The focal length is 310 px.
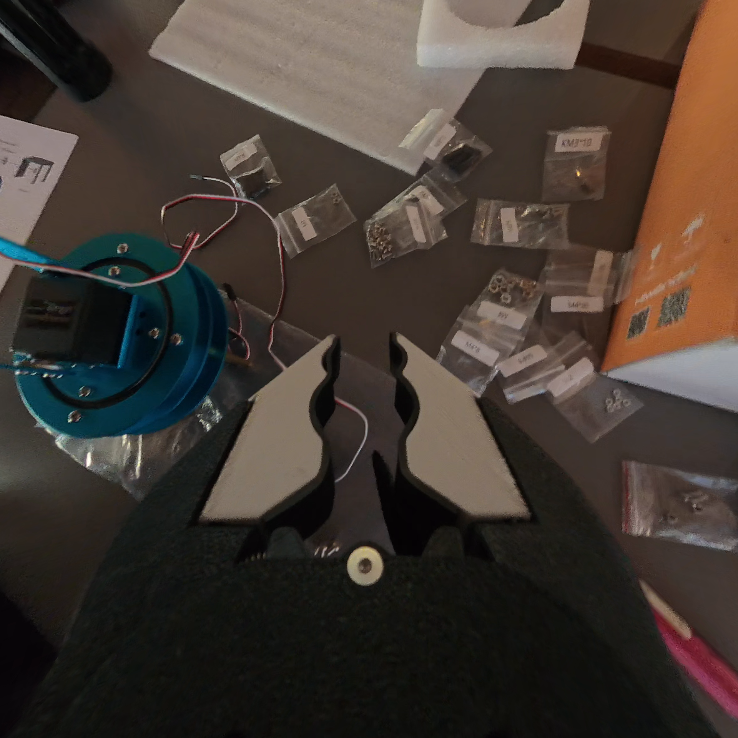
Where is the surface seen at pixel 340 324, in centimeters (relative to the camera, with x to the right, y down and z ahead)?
(-2.2, -3.4, 23.5)

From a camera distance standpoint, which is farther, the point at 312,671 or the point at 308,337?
the point at 308,337

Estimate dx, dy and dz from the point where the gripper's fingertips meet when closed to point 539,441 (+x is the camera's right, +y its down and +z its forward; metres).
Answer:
(0.111, 0.062, 0.047)

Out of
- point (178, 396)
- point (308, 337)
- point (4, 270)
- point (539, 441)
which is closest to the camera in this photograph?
point (178, 396)

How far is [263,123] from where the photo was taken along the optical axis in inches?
10.92

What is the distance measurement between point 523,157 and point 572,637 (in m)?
0.28

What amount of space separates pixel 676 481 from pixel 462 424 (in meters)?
0.19

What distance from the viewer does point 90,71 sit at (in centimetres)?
30.3

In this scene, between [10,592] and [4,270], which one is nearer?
[10,592]

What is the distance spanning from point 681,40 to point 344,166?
0.26m

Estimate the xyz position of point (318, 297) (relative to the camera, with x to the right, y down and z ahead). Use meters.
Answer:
(-0.039, -0.056, 0.241)

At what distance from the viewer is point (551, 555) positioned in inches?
2.23

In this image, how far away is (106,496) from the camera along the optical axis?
9.56 inches

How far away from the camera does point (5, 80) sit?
34.3 cm

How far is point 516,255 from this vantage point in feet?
0.72

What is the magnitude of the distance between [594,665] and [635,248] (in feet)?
0.81

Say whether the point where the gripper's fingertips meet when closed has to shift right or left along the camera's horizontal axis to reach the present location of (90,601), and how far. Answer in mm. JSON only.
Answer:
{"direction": "left", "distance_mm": 45}

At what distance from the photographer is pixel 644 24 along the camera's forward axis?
233mm

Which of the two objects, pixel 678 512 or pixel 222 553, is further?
pixel 678 512

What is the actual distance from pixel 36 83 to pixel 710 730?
61.1cm

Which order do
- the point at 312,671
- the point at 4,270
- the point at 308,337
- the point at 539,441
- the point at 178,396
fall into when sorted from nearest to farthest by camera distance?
the point at 312,671 → the point at 178,396 → the point at 539,441 → the point at 308,337 → the point at 4,270

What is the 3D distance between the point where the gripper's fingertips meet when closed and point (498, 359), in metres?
0.11

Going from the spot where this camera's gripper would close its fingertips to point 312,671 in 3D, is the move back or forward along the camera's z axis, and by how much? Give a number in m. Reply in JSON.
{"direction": "back", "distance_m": 0.111}

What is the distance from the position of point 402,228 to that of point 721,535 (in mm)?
271

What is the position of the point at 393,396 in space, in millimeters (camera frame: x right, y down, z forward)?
(17, 19, 220)

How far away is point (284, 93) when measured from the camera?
27.5cm

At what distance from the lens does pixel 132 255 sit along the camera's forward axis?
0.600 feet
